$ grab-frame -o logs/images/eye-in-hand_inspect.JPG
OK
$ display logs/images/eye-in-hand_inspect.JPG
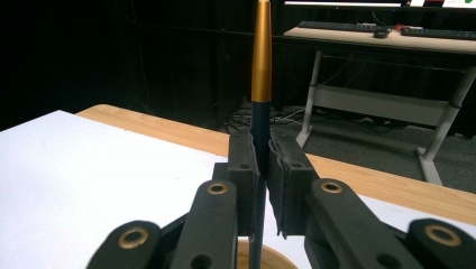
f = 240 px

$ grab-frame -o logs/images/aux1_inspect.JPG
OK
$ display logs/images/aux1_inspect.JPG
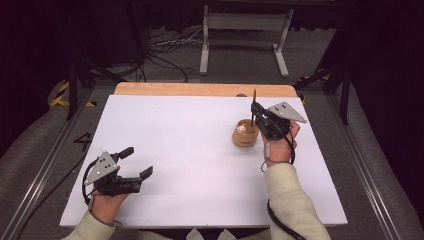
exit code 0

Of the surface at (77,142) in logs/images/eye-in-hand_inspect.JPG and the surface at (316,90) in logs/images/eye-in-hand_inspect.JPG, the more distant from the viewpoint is the surface at (316,90) in logs/images/eye-in-hand_inspect.JPG.
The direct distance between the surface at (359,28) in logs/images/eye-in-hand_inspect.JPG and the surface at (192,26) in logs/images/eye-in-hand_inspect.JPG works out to 0.90 m.
